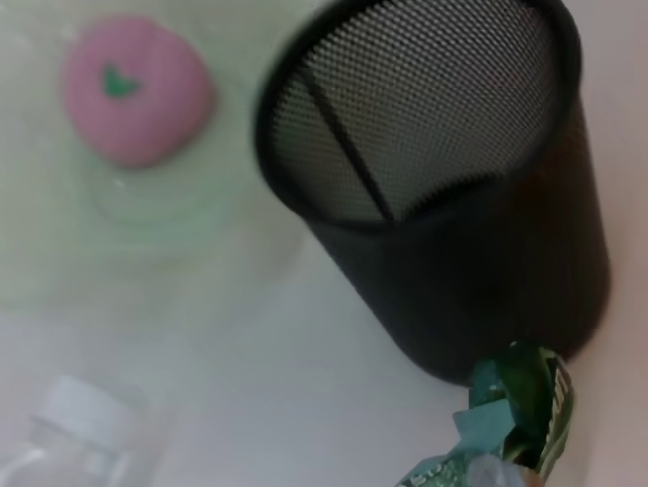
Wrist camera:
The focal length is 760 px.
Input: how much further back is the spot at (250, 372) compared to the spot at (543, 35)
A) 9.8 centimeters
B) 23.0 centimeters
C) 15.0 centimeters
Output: A
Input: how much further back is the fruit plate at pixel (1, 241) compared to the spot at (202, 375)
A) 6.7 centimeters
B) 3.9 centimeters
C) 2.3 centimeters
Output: A
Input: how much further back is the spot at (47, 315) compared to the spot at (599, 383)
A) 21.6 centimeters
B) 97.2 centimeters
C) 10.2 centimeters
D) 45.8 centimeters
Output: C
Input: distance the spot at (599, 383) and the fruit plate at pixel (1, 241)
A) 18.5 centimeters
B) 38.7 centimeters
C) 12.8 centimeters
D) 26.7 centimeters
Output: D
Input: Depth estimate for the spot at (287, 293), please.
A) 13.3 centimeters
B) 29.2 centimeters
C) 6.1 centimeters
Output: B
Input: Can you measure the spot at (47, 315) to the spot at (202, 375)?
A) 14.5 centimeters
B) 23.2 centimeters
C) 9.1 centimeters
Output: C
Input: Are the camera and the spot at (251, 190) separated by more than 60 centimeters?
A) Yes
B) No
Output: B
